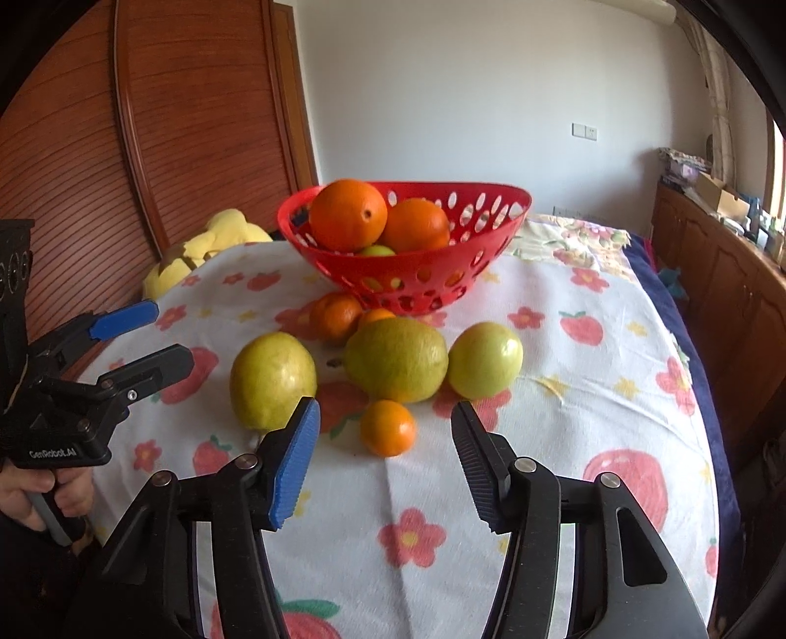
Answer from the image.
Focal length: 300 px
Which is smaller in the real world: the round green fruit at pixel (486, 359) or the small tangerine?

The small tangerine

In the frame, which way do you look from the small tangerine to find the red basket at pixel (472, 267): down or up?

Up

